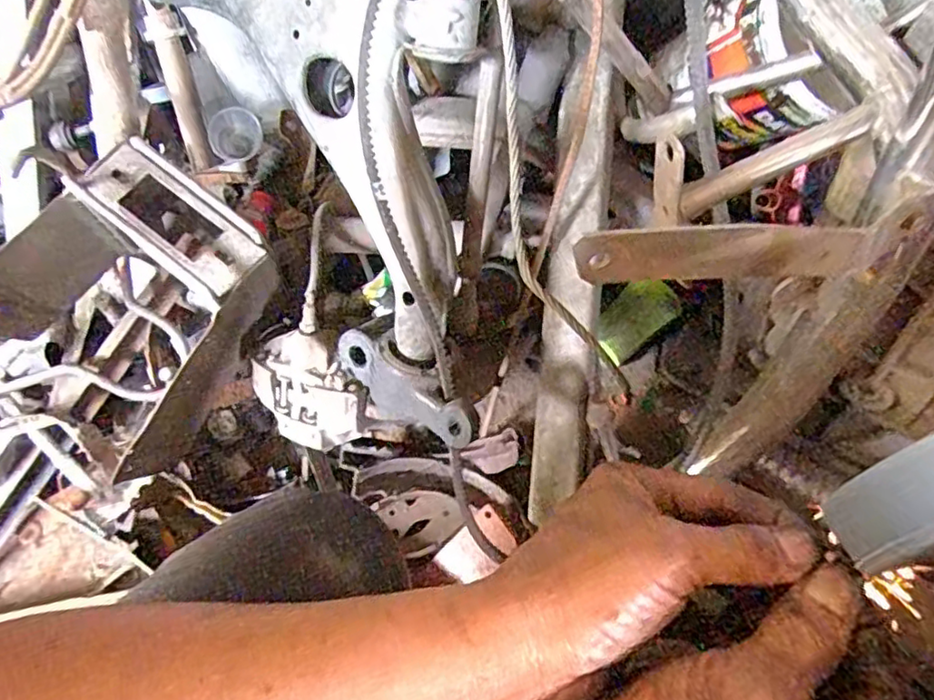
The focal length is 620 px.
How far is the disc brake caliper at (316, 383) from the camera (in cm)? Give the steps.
Endpoints: (265, 343), (347, 443)
Physical size ~ 13.3 cm
Size in the image = sqrt((347 - 265)**2 + (443 - 343)**2) = 129 px
Depth = focal length * physical size / size in the image = 620 * 13.3 / 129 = 63.9 cm
